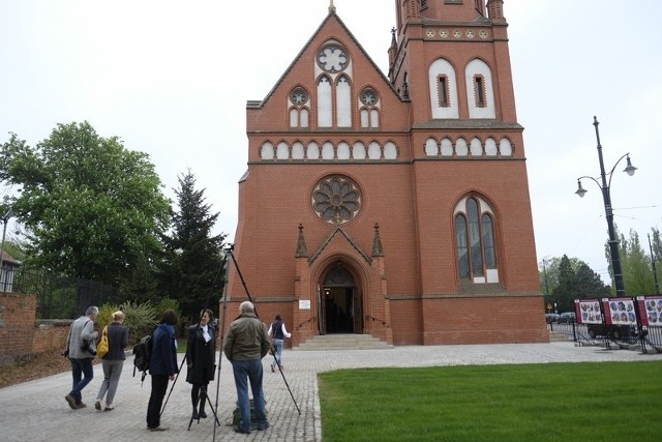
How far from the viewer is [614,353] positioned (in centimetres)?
1722

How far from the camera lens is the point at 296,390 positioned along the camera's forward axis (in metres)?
10.7

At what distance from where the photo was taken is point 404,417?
7.35m

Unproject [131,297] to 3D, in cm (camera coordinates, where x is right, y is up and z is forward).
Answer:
(-1158, -445, 2945)

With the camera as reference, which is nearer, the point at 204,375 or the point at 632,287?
the point at 204,375

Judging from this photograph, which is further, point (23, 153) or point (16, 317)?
point (23, 153)

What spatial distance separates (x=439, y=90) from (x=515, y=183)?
6.26 m

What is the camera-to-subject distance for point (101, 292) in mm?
25172

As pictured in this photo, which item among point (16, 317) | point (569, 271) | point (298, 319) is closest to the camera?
point (16, 317)

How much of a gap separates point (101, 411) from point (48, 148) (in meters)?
28.4

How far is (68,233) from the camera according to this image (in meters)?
29.2

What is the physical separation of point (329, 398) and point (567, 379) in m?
5.13

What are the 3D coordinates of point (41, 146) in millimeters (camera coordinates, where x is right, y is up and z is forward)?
(-18479, 4760, 32375)

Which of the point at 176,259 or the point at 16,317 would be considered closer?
the point at 16,317

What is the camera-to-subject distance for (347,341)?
73.8ft

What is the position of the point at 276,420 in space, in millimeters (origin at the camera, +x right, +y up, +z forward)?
(-828, -3045, 7727)

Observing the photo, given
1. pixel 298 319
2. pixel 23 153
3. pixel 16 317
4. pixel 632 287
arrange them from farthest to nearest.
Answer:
pixel 632 287 > pixel 23 153 > pixel 298 319 > pixel 16 317

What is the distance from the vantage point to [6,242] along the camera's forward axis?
4812cm

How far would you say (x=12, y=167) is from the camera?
1215 inches

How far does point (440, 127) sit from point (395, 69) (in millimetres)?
7601

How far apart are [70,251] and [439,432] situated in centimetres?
2854

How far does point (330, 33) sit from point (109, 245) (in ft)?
60.0

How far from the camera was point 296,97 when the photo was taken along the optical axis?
26234 millimetres
